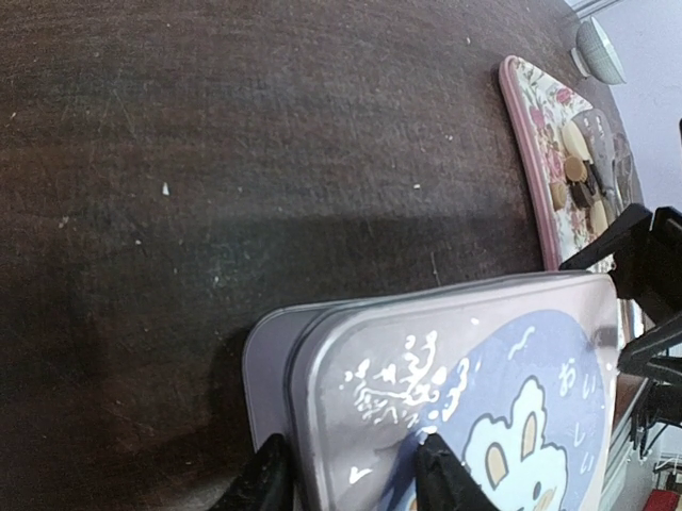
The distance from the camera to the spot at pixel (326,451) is 3 in.
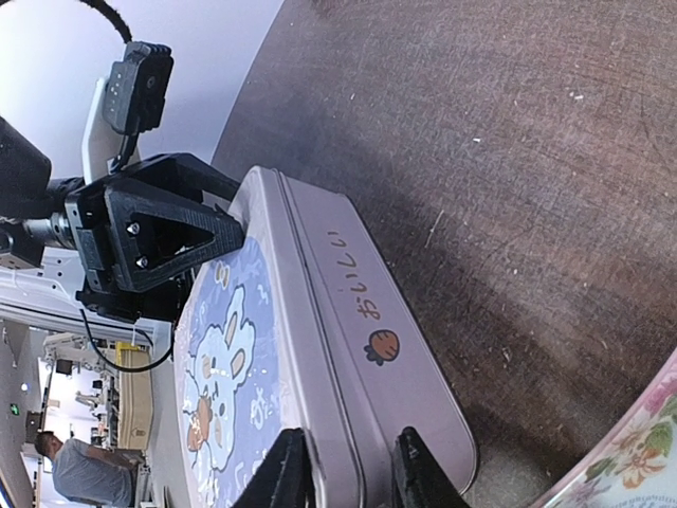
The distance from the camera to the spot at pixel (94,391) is 114 in.
